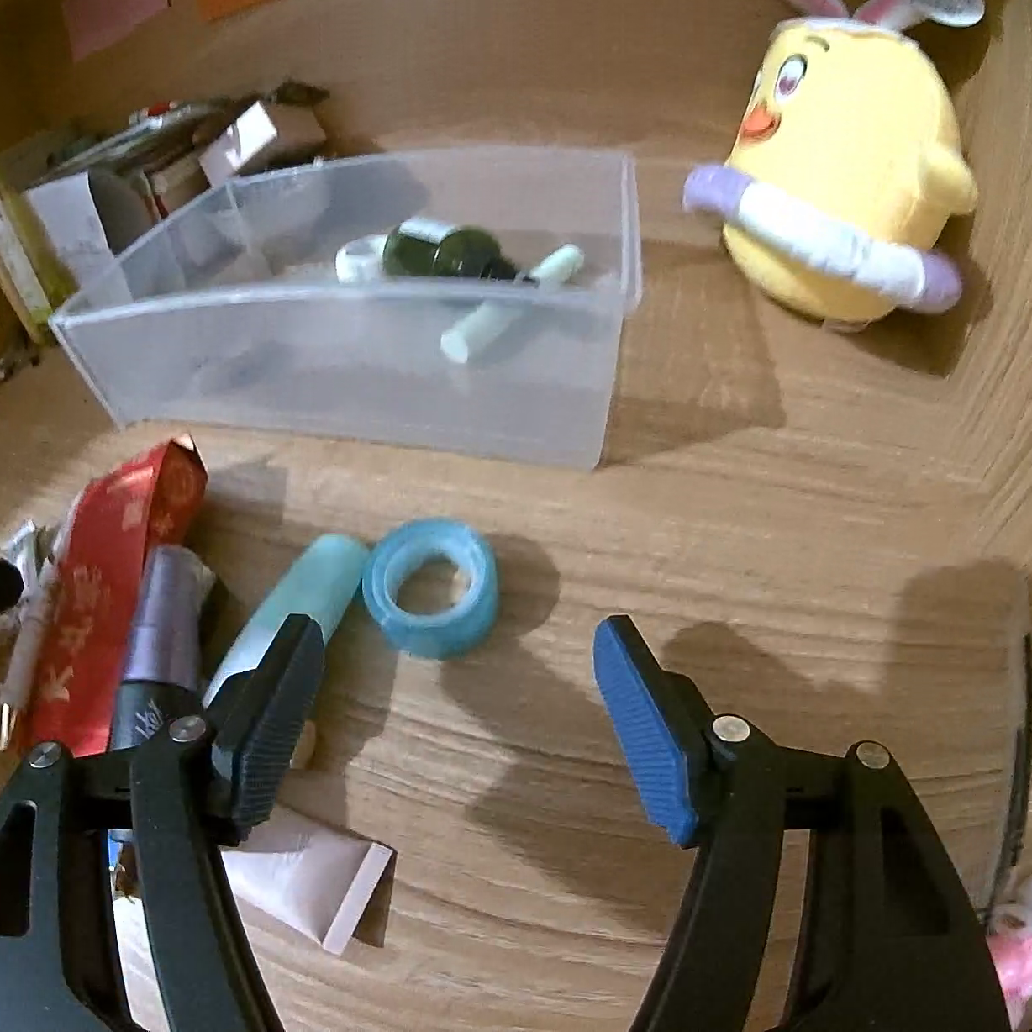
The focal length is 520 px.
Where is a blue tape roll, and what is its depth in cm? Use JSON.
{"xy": [453, 631], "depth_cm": 13.8}
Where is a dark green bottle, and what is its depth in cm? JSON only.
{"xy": [448, 244], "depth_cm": 21.9}
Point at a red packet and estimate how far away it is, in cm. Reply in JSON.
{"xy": [144, 506], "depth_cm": 15.6}
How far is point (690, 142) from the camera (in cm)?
26.8
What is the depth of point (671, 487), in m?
0.173
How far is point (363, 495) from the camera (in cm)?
19.0
